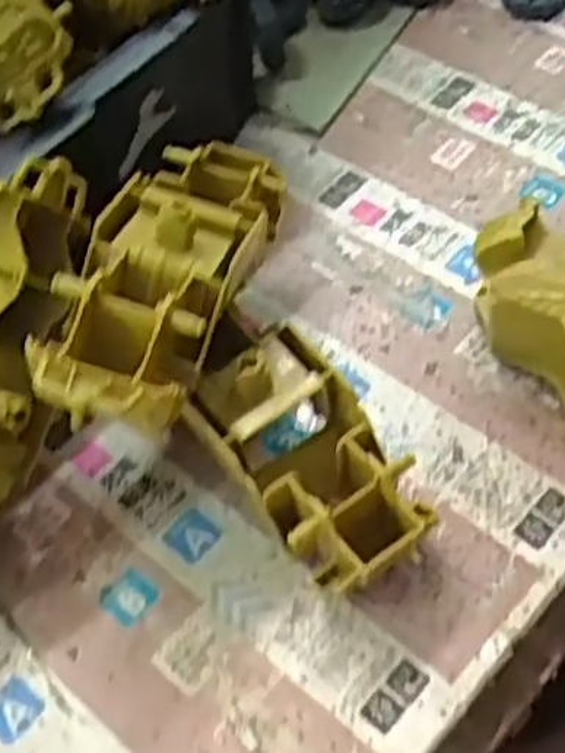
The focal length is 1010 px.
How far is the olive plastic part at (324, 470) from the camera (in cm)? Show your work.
Opposite edges: (219, 323), (414, 553)
Physical span ≈ 12.1 cm
Span in pixels = √((414 − 219)² + (553 − 323)²) = 302 px
Depth = focal length × physical span ÷ span in pixels = 1010 × 12.1 ÷ 302 = 40.5 cm
